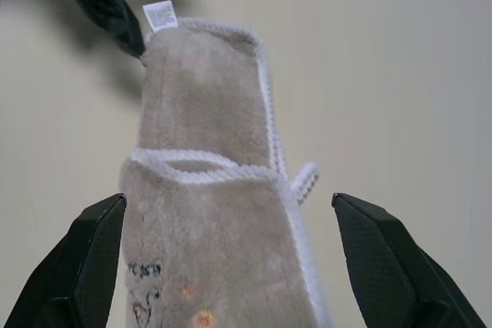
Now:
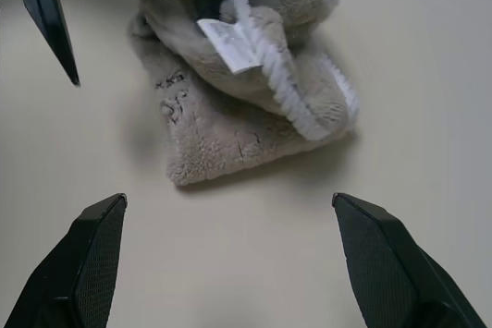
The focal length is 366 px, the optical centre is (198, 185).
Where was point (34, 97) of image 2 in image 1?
[17, 93]
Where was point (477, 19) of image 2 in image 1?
[440, 120]
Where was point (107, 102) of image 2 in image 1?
[90, 115]
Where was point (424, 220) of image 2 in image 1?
hidden
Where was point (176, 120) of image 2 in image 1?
moved
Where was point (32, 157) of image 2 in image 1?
[2, 155]
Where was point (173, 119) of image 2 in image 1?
moved
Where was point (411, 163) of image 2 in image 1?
hidden
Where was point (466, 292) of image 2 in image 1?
out of view
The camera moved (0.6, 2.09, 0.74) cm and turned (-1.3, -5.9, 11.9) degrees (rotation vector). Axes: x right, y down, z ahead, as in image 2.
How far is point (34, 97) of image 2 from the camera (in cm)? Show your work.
Match in image 1: (17, 93)
Lens distortion: small
Corrected for the turn = (17, 93) rotated by (1.3, 5.9, -11.9) degrees = (46, 123)
Shift in y = 123 - 97 = 26 px
Pixels from centre = 123 - 185 = -62 px
Depth = (focal length × move down - pixels from centre × move ahead) / shift = (366 × 2.09 - (-62) × 0.74) / 26 = (764.94 - (-45.88)) / 26 = 810.82 / 26 = 31.2 cm
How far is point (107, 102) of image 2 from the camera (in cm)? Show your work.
Match in image 1: (90, 115)
Lens distortion: small
Corrected for the turn = (90, 115) rotated by (1.3, 5.9, -11.9) degrees = (117, 128)
Shift in y = 128 - 102 = 26 px
Pixels from centre = 128 - 185 = -57 px
Depth = (focal length × move down - pixels from centre × move ahead) / shift = (366 × 2.09 - (-57) × 0.74) / 26 = (764.94 - (-42.18)) / 26 = 807.12 / 26 = 31.0 cm
